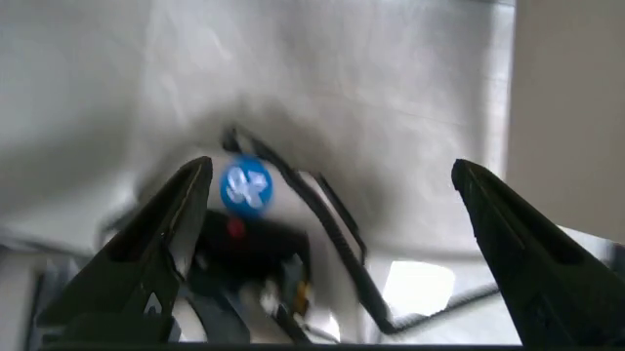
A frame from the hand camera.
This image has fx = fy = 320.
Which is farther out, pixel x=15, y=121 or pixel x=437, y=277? Pixel x=437, y=277.
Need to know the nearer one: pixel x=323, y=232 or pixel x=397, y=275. Pixel x=323, y=232.
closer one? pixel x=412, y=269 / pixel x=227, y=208 Pixel x=227, y=208.
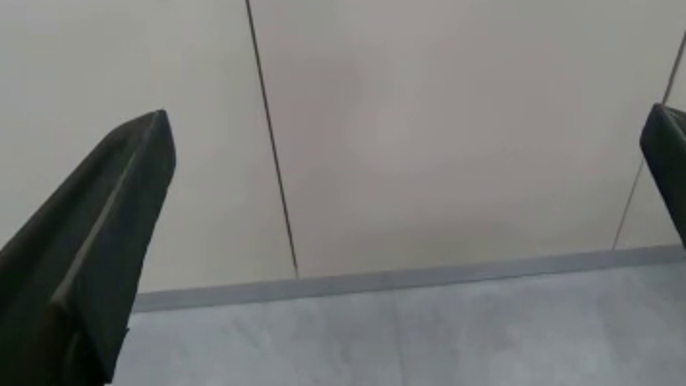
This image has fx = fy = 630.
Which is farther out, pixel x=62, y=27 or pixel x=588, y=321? Pixel x=588, y=321.
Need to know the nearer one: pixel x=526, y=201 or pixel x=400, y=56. Pixel x=400, y=56.
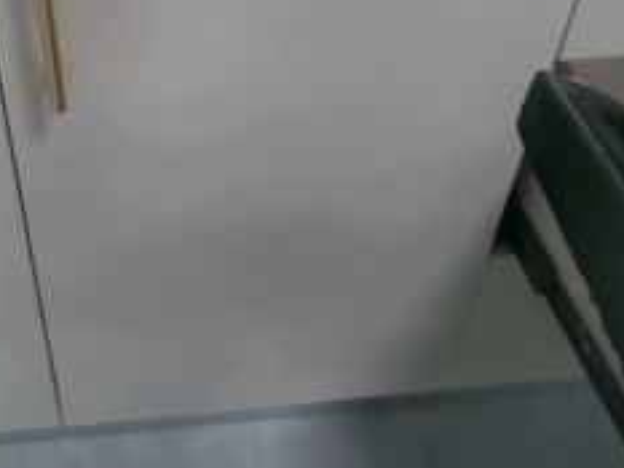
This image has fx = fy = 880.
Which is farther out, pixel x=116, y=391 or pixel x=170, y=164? Pixel x=116, y=391.
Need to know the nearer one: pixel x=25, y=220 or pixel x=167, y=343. Pixel x=25, y=220.
